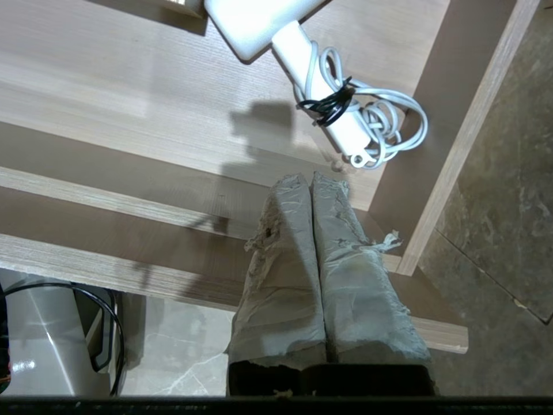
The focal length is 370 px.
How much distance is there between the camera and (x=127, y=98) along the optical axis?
37.2cm

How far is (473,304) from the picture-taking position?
417 mm

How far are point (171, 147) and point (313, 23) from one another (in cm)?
19.1

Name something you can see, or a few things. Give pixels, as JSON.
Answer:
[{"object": "black cable", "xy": [334, 105]}]

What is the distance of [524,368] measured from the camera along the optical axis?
0.337 meters

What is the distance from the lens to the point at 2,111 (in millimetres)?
365

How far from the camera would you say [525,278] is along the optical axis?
1.172 ft

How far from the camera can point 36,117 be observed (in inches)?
14.59

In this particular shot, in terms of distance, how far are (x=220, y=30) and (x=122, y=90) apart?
0.114 m

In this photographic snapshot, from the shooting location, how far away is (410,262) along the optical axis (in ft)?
1.238

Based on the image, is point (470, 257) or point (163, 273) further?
point (470, 257)

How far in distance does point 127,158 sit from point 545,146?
420mm

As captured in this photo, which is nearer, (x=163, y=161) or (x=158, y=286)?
(x=158, y=286)

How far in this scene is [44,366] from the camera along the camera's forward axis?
538 millimetres

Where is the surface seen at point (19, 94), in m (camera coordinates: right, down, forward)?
(-0.252, -0.110, 0.360)

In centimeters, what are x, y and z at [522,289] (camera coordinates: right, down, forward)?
(23.9, 8.0, 35.7)

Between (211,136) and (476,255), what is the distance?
1.084 ft
